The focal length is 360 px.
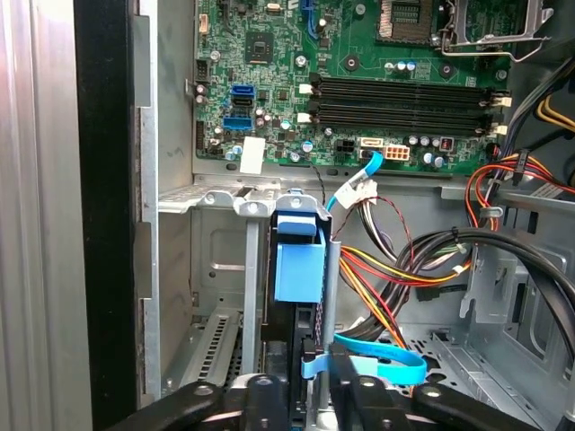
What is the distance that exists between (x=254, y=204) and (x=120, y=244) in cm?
5.4

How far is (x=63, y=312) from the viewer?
0.326 meters

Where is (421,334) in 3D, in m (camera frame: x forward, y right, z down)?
(0.327, 0.124, 0.106)

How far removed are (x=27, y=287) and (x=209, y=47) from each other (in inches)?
10.58

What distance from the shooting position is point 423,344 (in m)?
0.313

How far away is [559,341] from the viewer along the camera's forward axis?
214mm

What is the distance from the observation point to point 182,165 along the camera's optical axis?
0.860ft

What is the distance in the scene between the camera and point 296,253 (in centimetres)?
15.5

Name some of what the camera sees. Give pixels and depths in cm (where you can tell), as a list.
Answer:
- thin blue cable [377,364]
- disk [298,260]: 15.5 cm

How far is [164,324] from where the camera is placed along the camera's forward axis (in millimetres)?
223

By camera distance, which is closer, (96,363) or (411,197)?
(96,363)

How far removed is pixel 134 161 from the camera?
134 mm

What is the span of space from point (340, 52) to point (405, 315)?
9.26 inches

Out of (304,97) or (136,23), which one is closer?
(136,23)

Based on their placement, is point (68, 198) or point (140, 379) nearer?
point (140, 379)

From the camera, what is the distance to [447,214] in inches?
12.19

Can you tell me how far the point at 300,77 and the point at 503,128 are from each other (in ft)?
0.521

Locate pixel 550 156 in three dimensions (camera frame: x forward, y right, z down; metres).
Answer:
(0.299, 0.223, -0.054)
